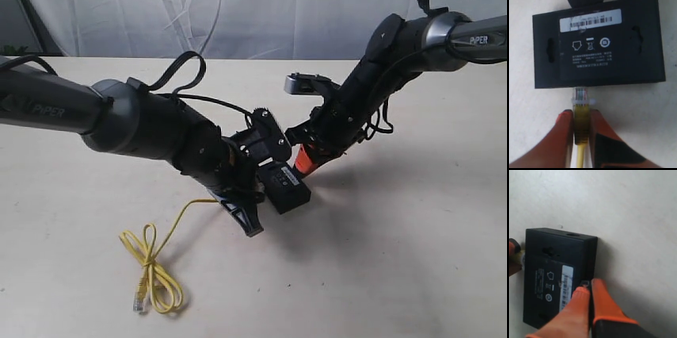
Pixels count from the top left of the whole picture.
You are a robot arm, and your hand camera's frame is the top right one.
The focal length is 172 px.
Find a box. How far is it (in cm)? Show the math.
Pixel: (598, 52)
Edge pixels: (533, 47), (661, 40)
Span in the image = sqrt((661 - 533)^2 + (47 - 40)^2) = 128 px
True span ≈ 8.0 cm
Distance = focal length * true span / span in the image = 172 * 8.0 / 128 = 10.8 cm
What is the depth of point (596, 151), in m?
0.080
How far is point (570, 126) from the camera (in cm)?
9.4
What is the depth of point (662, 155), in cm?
11.5
